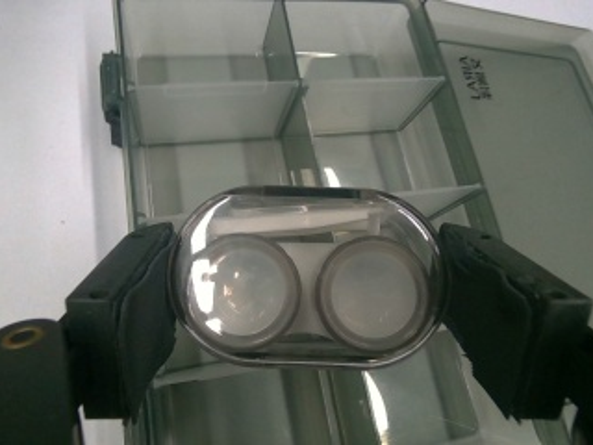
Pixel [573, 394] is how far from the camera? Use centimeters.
6.8 cm

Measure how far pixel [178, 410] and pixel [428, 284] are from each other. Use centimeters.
11.0 cm

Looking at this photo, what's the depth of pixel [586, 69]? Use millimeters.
249 mm

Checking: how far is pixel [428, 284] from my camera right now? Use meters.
0.085 m

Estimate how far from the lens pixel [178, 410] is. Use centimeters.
14.6 cm

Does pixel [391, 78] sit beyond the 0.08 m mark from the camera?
yes

